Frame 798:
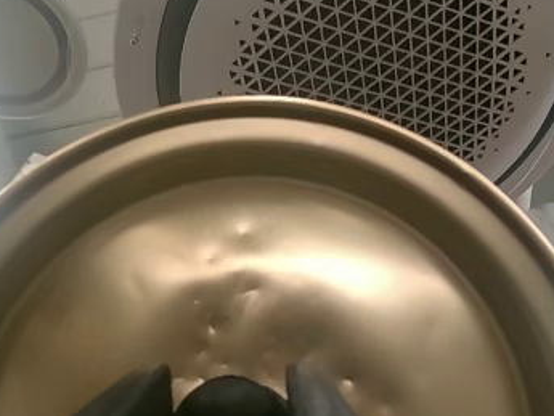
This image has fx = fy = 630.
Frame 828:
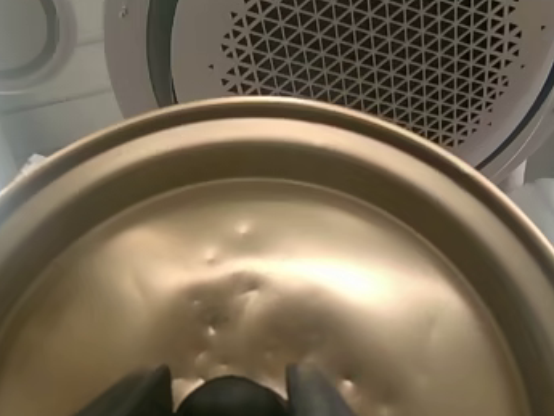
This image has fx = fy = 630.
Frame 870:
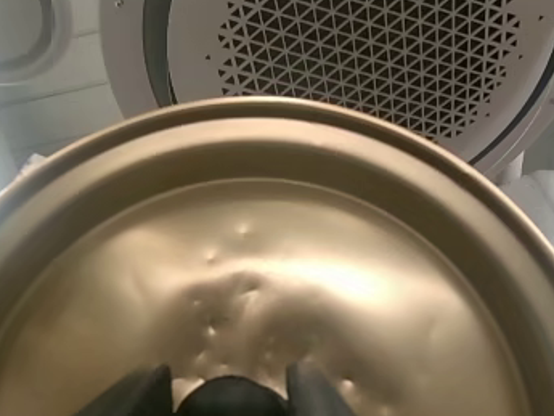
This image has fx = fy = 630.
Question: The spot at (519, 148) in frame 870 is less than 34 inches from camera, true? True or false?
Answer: False

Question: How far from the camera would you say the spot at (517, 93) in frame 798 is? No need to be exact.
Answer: Approximately 47 inches

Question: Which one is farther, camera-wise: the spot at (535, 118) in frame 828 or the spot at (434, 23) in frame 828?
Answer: The spot at (535, 118) in frame 828

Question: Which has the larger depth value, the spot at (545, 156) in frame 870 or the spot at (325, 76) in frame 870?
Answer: The spot at (545, 156) in frame 870

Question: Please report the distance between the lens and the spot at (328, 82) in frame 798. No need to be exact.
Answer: Approximately 45 inches

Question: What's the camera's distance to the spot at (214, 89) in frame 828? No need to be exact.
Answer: Approximately 45 inches

